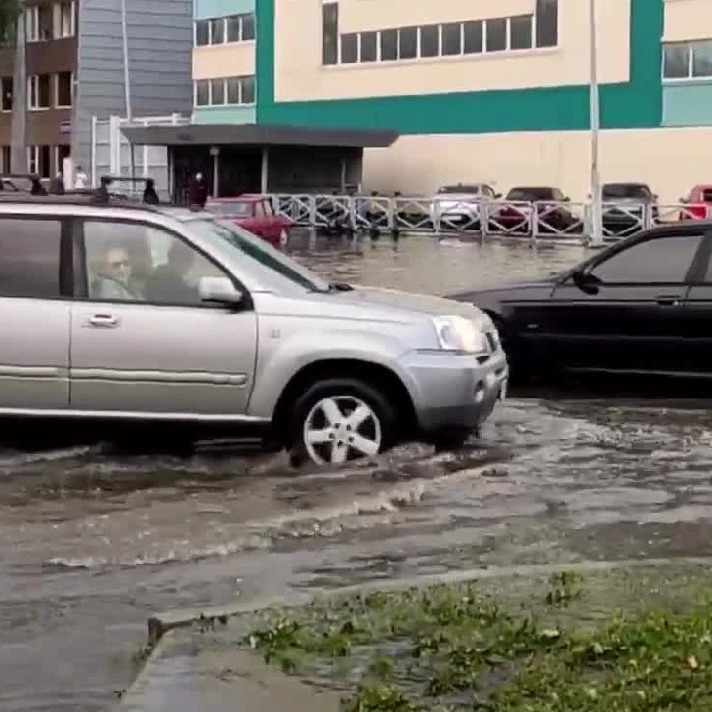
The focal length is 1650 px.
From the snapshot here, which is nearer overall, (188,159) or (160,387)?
(160,387)

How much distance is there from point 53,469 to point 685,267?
556cm

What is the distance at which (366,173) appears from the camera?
63.8 m

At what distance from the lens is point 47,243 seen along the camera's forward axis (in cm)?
1035

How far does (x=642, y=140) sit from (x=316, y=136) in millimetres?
11628

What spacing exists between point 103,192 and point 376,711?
6.79 m

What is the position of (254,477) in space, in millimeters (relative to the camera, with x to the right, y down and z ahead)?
(-609, 725, 9907)

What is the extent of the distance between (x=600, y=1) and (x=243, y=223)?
22010 millimetres

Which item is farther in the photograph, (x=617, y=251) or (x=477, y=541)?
(x=617, y=251)

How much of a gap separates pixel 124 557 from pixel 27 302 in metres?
2.77

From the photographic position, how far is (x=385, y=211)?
53240mm

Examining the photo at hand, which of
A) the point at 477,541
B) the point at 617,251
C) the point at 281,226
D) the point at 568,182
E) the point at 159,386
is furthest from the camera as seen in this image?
the point at 568,182

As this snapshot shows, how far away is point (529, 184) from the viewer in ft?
183

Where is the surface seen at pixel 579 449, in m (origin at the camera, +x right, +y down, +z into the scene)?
(1.49, 0.62, 10.98)

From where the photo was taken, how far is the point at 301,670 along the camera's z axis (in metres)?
5.64

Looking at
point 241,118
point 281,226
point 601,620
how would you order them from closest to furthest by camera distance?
point 601,620 → point 281,226 → point 241,118

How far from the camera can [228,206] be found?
36.9m

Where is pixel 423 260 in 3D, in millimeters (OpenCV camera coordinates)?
(1484, -2107, 36233)

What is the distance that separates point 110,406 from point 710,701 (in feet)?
18.9

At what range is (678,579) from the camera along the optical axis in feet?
22.7

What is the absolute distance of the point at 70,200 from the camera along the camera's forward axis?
1046cm

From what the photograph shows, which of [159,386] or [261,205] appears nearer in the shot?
[159,386]

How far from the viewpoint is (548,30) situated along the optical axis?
54838 mm
